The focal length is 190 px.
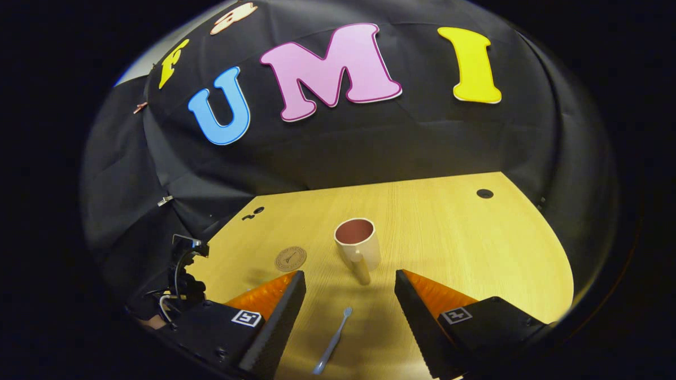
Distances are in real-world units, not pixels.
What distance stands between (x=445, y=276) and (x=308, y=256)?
0.991 feet

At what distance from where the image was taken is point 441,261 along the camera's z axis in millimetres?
272

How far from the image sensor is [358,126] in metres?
0.506

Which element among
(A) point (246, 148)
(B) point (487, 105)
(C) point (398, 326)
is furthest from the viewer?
(A) point (246, 148)

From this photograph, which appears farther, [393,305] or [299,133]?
[299,133]

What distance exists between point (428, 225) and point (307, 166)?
46.0 centimetres

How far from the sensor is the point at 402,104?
43.3 centimetres

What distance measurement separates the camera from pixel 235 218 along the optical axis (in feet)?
2.290

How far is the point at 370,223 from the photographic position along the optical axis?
30.6 centimetres

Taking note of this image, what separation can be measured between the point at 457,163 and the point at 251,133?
0.729 metres

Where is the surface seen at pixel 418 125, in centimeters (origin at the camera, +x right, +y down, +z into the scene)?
(23.4, -21.6, 46.2)

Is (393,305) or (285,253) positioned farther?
(285,253)

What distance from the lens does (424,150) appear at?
511 millimetres

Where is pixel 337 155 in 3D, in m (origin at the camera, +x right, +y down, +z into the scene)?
(-0.002, -0.130, 0.590)

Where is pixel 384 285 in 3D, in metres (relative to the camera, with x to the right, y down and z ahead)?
(0.080, 0.190, 0.270)

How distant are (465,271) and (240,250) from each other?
1.920ft

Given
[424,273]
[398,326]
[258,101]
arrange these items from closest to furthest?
[398,326], [424,273], [258,101]

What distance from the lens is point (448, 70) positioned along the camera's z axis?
0.325m

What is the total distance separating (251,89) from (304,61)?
0.204m

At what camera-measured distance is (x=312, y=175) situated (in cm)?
67.2

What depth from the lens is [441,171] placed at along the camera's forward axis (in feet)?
1.793

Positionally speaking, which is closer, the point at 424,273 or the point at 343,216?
the point at 424,273

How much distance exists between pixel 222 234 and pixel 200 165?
0.425 m
